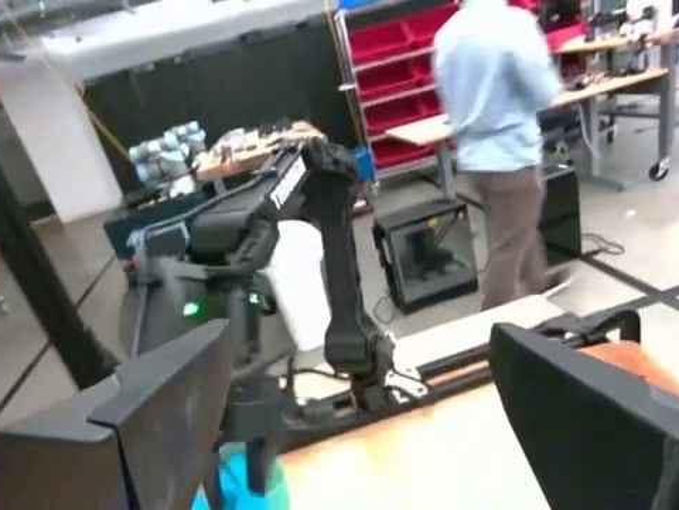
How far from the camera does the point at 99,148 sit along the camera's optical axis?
15.853ft

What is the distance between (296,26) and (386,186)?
1.73 metres

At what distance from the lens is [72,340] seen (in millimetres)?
554

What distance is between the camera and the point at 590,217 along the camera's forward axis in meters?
3.07

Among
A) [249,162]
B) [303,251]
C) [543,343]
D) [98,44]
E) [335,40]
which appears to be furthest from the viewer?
[98,44]

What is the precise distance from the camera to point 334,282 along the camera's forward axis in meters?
0.66

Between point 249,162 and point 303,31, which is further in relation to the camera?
point 303,31

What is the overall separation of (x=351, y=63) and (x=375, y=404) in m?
3.99

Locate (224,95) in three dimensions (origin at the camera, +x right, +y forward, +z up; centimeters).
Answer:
(-110.4, 432.1, 151.6)

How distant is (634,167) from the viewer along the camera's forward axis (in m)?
3.63

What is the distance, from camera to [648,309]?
210.4cm

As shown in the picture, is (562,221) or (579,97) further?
(579,97)

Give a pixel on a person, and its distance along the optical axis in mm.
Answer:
(500, 128), 1666 mm

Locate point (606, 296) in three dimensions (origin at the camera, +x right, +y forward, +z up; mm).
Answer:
(1295, 2262, -203)

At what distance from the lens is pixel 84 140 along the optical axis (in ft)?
15.70

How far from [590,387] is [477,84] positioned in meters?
1.72

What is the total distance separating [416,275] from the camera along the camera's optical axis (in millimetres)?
2532

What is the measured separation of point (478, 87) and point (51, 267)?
1494mm
